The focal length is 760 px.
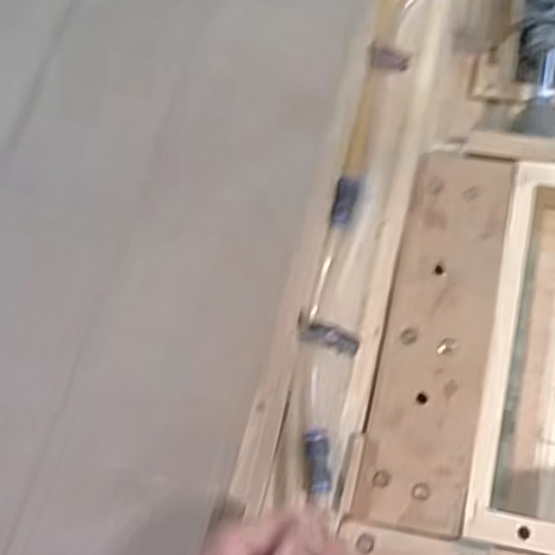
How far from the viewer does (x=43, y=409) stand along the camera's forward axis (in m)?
0.517

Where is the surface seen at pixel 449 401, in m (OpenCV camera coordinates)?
(0.125, 0.090, 0.545)

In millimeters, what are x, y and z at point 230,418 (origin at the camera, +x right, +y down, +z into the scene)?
(-28, 89, 505)

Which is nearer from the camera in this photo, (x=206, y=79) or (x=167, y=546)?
(x=167, y=546)

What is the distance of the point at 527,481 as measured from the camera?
1.850 ft

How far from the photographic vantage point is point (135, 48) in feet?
1.946

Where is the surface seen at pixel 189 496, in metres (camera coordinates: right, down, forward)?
(-0.050, 0.129, 0.482)

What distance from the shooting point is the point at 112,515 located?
1.607 feet

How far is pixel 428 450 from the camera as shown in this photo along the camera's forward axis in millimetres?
539

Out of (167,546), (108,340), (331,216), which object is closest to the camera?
(167,546)

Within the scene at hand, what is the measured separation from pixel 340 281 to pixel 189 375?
5.29 inches

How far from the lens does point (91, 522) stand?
49.0 cm

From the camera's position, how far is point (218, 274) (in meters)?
0.517

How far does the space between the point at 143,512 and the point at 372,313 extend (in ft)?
0.670

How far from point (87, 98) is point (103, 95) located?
11mm

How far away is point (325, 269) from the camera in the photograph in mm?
574

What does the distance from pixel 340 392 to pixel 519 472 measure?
0.152 meters

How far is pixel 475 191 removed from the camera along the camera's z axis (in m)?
0.586

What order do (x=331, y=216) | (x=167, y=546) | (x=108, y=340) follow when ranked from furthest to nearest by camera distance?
(x=331, y=216)
(x=108, y=340)
(x=167, y=546)

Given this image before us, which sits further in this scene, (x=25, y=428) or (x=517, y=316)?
(x=517, y=316)

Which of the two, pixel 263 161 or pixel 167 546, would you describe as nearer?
pixel 167 546

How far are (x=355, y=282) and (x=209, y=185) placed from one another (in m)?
0.133

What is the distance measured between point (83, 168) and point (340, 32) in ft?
0.689
